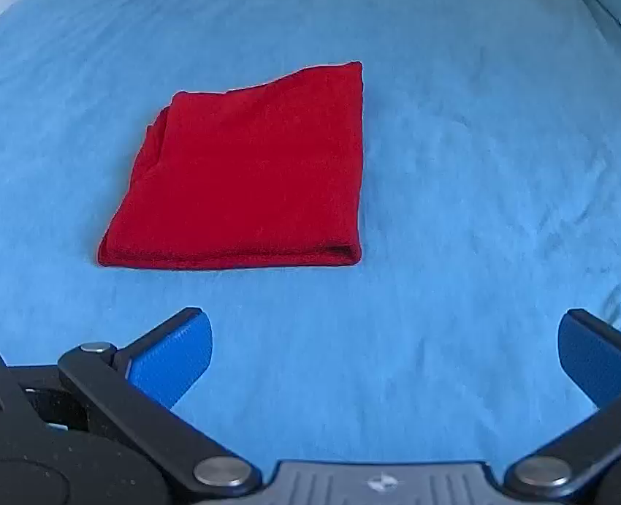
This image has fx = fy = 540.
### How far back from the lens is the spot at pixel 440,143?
~55 cm

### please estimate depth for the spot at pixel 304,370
~36 cm

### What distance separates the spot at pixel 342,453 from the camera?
~31 cm

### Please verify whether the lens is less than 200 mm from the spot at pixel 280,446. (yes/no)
No

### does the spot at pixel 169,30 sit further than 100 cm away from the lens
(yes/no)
No

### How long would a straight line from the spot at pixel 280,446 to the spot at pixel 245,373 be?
~6 cm

